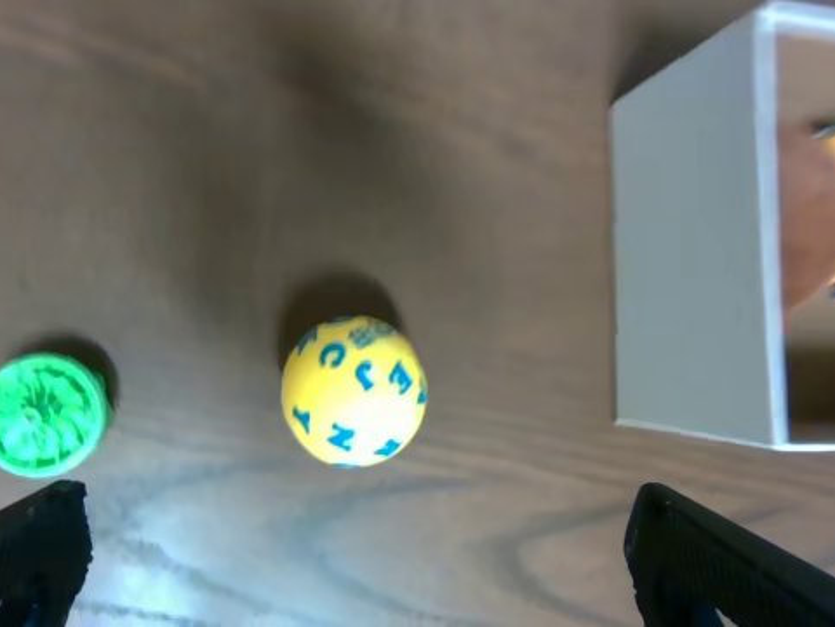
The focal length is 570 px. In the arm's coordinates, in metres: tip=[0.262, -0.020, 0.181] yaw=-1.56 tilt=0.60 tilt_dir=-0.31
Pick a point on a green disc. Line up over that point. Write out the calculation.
Green disc: at (42, 408)
Spot straight below the gripper: (265, 423)
Offset right in the image ≈ -0.096 m
Offset up in the image ≈ 0.008 m
Image right, in the arm's axes = (cos(yaw), sin(yaw)) = (cos(-1.56), sin(-1.56)) = (0.011, -1.000)
Image up, in the arm's axes = (-sin(yaw), cos(yaw)) = (1.000, 0.011)
Move = offset right · image right + offset up · image up = -0.096 · (0.011, -1.000) + 0.008 · (1.000, 0.011) = (0.007, 0.096) m
Target = tip + move = (0.262, -0.020) + (0.007, 0.096) = (0.269, 0.076) m
Length of the move = √(0.007² + 0.096²) = 0.096 m
Lined up before the move (within 0.02 m)? 0.096 ≥ 0.02, so no
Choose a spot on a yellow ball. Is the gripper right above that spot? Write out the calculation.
Yellow ball: at (355, 382)
Spot straight below the gripper: (265, 423)
Offset right in the image ≈ 0.031 m
Offset up in the image ≈ 0.021 m
Image right, in the arm's axes = (cos(yaw), sin(yaw)) = (cos(-1.56), sin(-1.56)) = (0.011, -1.000)
Image up, in the arm's axes = (-sin(yaw), cos(yaw)) = (1.000, 0.011)
Move = offset right · image right + offset up · image up = 0.031 · (0.011, -1.000) + 0.021 · (1.000, 0.011) = (0.021, -0.031) m
Target = tip + move = (0.262, -0.020) + (0.021, -0.031) = (0.283, -0.051) m
Length of the move = √(0.021² + (-0.031)²) = 0.037 m
Lined up (within 0.02 m)? 0.037 ≥ 0.02, so no
